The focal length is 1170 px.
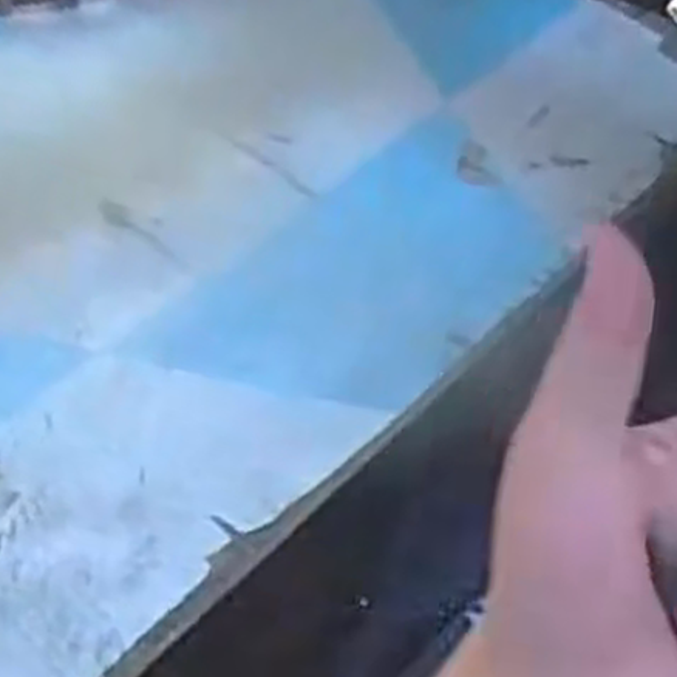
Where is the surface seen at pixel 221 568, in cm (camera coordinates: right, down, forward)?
(-4.1, 8.0, 40.4)

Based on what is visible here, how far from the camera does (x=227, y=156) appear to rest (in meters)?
0.560

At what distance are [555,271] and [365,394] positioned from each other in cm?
10.8

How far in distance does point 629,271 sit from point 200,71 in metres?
0.375

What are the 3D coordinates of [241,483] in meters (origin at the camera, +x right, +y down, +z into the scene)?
(-0.036, 0.054, 0.436)

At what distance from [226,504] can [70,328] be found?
114 millimetres

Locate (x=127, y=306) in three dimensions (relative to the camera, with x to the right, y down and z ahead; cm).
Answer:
(-9.1, -1.4, 49.5)

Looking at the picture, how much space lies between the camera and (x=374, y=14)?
63.7cm

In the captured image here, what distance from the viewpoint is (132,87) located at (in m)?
0.599

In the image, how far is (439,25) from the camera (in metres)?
0.631

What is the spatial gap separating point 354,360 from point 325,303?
35 millimetres

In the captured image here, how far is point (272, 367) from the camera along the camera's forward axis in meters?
0.471

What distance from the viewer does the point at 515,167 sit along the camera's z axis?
1.822ft

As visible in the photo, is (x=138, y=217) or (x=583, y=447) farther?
(x=138, y=217)

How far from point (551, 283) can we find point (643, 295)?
0.755 ft

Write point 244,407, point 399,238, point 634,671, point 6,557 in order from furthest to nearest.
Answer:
point 399,238
point 244,407
point 6,557
point 634,671

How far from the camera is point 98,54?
620mm

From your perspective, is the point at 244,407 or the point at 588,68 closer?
the point at 244,407

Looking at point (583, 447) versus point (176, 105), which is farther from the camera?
point (176, 105)

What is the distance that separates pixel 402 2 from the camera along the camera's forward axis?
2.116 ft

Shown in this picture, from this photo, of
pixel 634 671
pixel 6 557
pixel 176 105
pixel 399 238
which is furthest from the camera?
pixel 176 105

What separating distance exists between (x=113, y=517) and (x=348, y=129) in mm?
240

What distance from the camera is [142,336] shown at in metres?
0.485
